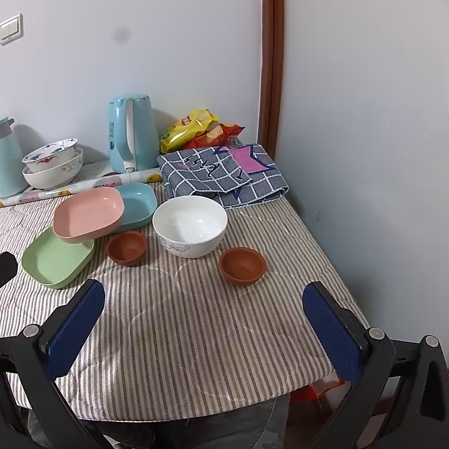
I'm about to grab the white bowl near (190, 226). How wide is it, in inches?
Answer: I'd put it at 4.6 inches.
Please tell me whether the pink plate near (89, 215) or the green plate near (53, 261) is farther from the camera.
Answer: The pink plate is the farther one.
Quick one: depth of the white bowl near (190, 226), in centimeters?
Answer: Estimated at 42.2 centimeters.
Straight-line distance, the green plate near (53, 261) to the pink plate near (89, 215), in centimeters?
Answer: approx 11.8 centimeters
